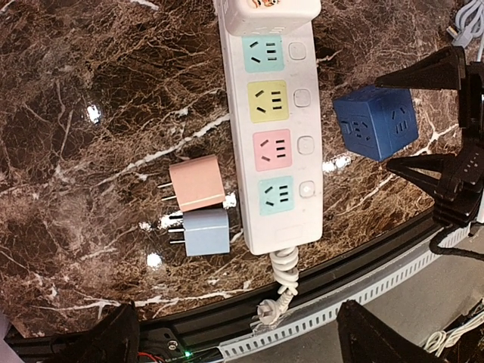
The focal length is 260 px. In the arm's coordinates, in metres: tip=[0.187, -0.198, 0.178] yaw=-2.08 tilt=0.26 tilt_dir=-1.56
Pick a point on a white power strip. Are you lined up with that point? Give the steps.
White power strip: at (271, 71)
Spot straight below the gripper: (204, 199)
Error right in the picture ≈ 0.059 m
Error up in the picture ≈ 0.107 m
Picture right, in the arm's axes = (cos(yaw), sin(yaw)) = (cos(-2.08), sin(-2.08)) = (-0.487, -0.873)
Picture up, in the arm's axes = (-sin(yaw), cos(yaw)) = (0.873, -0.487)
Move = error right · picture right + error up · picture up = 0.059 · (-0.487, -0.873) + 0.107 · (0.873, -0.487) = (0.065, -0.104) m
Target = tip + move = (0.187, -0.198) + (0.065, -0.104) = (0.252, -0.302) m
Length of the move = √(0.065² + (-0.104)²) = 0.123 m
Lined up (within 0.02 m)? 0.123 ≥ 0.02, so no
